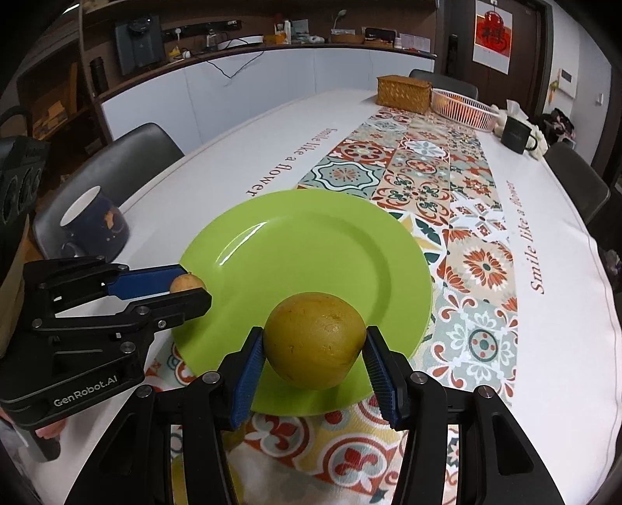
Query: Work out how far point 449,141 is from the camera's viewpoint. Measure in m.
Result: 0.418
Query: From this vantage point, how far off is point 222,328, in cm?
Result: 16.9
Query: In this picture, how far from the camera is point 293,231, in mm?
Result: 232
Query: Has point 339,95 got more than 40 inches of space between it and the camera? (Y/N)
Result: N
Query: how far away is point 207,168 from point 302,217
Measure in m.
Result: 0.236
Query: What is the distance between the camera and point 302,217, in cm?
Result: 23.9
